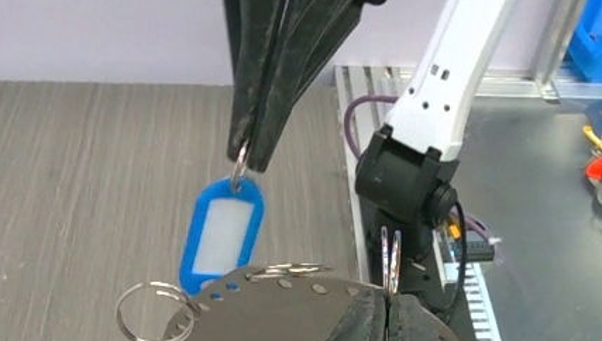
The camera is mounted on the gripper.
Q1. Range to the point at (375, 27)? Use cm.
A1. That's 80.9 cm.

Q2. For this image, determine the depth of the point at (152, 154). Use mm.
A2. Roughly 727 mm.

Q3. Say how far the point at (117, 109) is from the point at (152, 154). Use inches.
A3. It's about 3.7 in.

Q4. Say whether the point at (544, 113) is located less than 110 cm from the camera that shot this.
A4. Yep

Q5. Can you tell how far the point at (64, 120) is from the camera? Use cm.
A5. It's about 76.4 cm away.

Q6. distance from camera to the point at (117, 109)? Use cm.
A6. The point at (117, 109) sits about 78.1 cm away.

